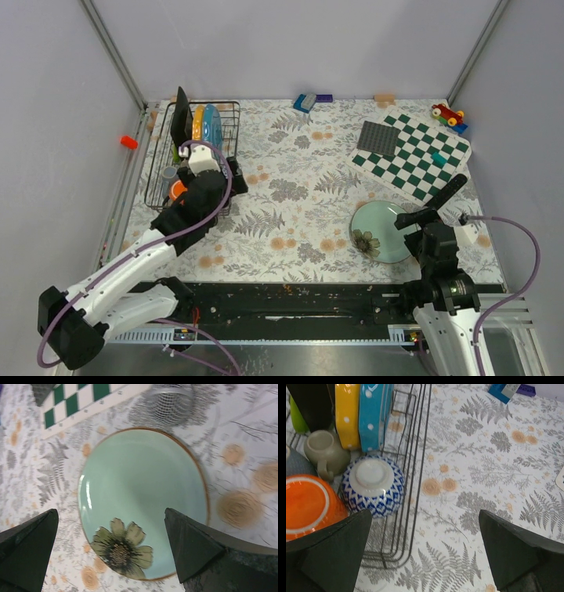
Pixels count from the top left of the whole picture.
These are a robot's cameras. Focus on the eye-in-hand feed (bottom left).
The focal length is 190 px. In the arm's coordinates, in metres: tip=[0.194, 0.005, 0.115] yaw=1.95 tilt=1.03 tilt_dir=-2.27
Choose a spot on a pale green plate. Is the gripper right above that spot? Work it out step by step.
Pale green plate: pixel (143, 501)
Spot straight below the gripper: (167, 502)
Gap right in the image ≈ -0.035 m
Gap up in the image ≈ 0.000 m
Image right, in the arm's axes = (cos(yaw), sin(yaw)) = (cos(1.95), sin(1.95)) = (-0.370, 0.929)
Image up, in the arm's axes = (-sin(yaw), cos(yaw)) = (-0.929, -0.370)
Move = gap right × image right + gap up × image up = -0.035 × (-0.370, 0.929) + 0.000 × (-0.929, -0.370) = (0.013, -0.033) m
Target = tip + move = (0.194, 0.005) + (0.013, -0.033) = (0.207, -0.028) m
Length of the move = √(0.013² + (-0.033)²) = 0.035 m
Lined up (within 0.02 m)? 0.035 ≥ 0.02, so no
